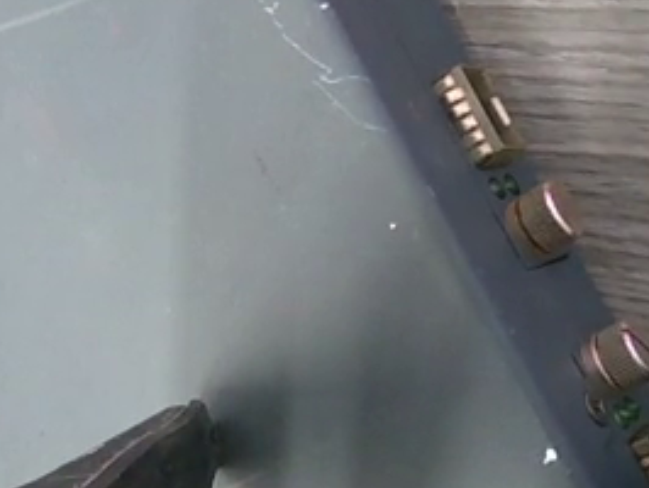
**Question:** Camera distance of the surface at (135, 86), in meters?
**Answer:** 0.156 meters

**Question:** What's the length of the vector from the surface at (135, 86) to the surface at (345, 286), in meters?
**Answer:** 0.048 meters

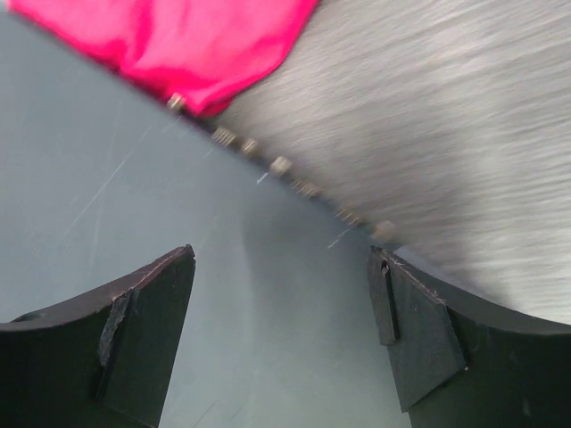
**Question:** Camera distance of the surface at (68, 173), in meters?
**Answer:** 0.250 meters

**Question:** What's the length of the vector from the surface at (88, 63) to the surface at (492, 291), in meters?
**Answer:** 0.286 meters

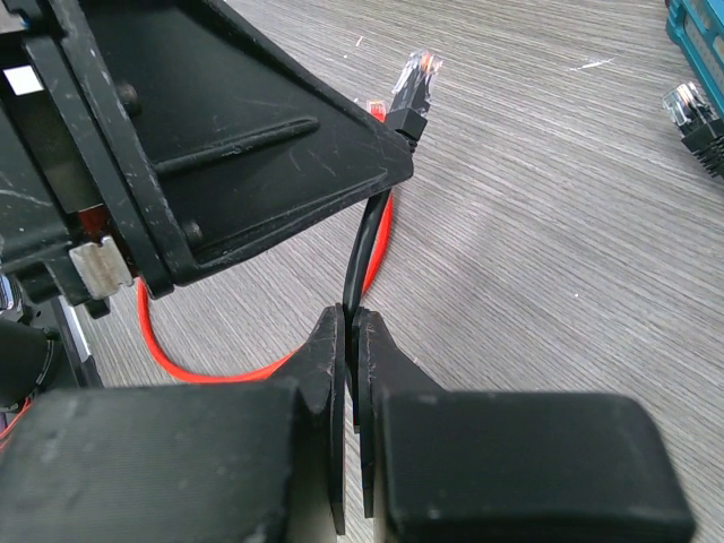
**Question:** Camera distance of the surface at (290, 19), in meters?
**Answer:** 0.430 meters

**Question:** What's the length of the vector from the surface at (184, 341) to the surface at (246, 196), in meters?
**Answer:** 0.232 meters

